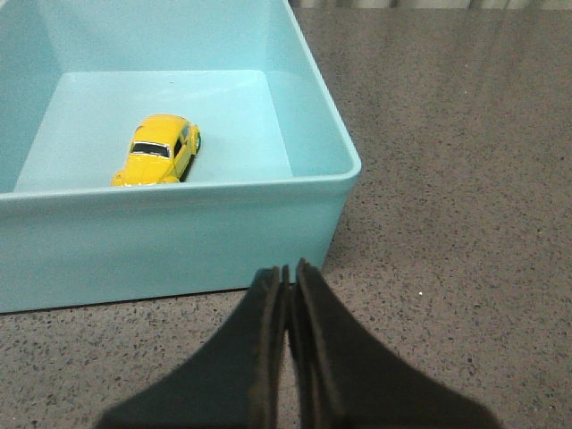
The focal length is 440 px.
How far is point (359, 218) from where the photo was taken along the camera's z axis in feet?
1.132

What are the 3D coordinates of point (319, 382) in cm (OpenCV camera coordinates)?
(0.5, 3.1, 7.3)

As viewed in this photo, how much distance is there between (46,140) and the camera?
1.269ft

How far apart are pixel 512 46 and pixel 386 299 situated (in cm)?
49.8

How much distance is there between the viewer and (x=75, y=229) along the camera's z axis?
8.57 inches

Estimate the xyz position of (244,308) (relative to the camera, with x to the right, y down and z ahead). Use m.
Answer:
(-0.009, 0.025, 0.095)

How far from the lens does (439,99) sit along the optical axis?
49.5cm

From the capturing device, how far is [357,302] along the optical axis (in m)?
0.287

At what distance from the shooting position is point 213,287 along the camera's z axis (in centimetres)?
27.9

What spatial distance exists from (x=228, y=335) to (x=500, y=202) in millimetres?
345

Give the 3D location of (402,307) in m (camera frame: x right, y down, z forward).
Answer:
(0.076, 0.073, 0.287)

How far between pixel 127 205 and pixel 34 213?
0.041 metres

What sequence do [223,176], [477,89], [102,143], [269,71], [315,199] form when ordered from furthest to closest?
[477,89] > [269,71] > [102,143] > [223,176] > [315,199]

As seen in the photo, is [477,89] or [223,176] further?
[477,89]

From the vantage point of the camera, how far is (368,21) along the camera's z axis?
2.157 feet

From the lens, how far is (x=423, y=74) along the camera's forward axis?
53.7 cm

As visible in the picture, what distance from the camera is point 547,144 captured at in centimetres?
44.0

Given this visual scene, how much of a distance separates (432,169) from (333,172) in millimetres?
170

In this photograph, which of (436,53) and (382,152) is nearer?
(382,152)

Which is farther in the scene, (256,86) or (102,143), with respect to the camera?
(256,86)

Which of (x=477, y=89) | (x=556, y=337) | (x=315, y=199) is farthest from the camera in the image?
(x=477, y=89)

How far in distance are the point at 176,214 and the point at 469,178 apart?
27.8 cm

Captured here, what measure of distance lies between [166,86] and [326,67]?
0.635ft
